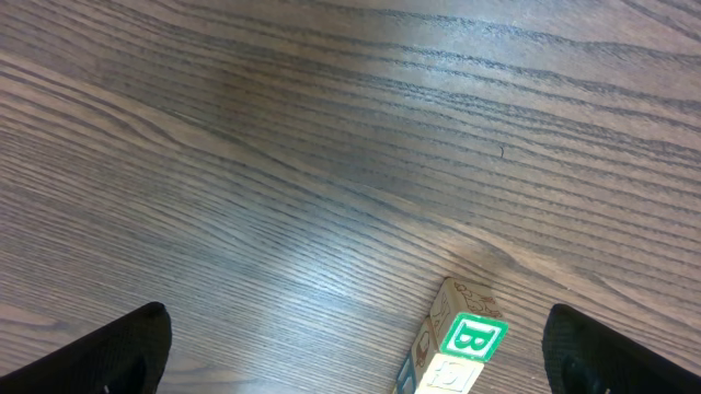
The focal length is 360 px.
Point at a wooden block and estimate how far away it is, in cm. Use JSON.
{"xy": [468, 329], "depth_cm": 18.8}
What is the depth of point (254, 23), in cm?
15.9
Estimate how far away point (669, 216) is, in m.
0.19
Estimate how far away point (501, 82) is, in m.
0.17
